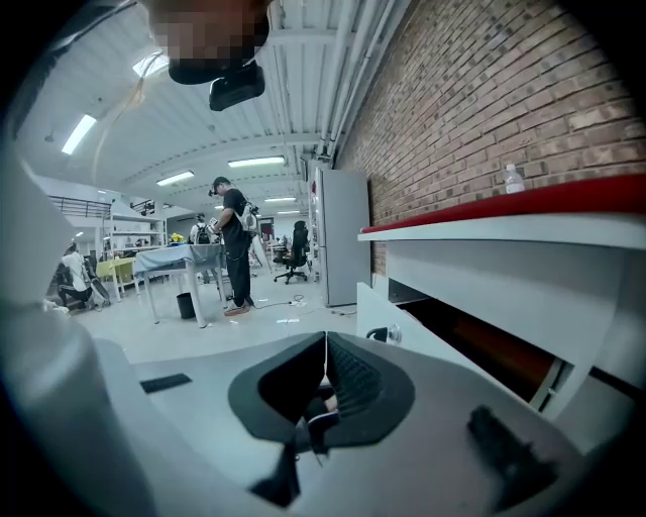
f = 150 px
How far is point [345, 121] from point [213, 167]? (in meters) No need to be exact. Number only. -> 3.3
depth from camera for point [383, 178]
(in meters) No need to be exact. Number only. -> 1.3
Out of point [314, 315] and point [213, 167], which is closer in? -> point [314, 315]
Let me know the depth of point [335, 185]. (in meters) No need to be exact. Number only. -> 1.5
Give the depth of point [229, 221] relative to the camera. (in meters) No need to be exact. Number only. -> 1.4
whether point [231, 150] is farther from the viewer than point [345, 121]
Answer yes or no. -> Yes.
